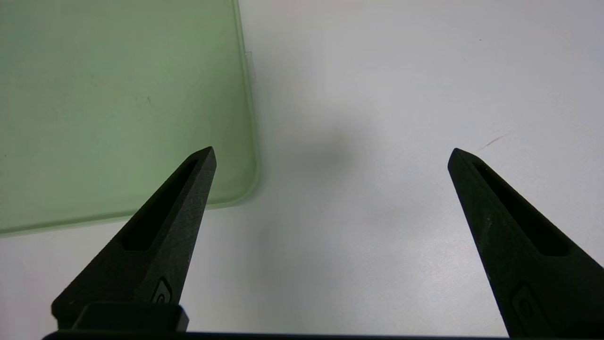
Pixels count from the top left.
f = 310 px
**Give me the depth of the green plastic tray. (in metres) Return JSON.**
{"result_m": 0.315}

